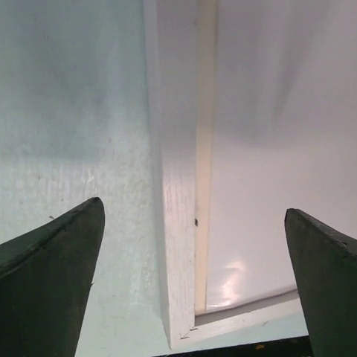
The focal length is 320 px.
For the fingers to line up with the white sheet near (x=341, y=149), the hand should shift 9.8 centimeters to the right.
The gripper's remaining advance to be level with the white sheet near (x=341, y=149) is 6.9 centimeters.
